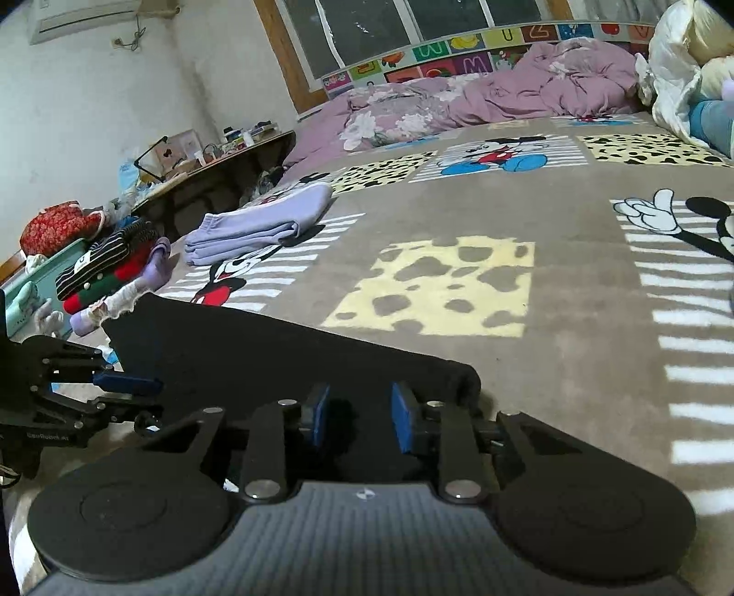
Q: Judging from the image, how far is the point at column 625, row 118 from the point at column 538, row 511? Give it in centimeters. Number only.
A: 116.2
Q: Point to a purple quilt.
A: column 482, row 96
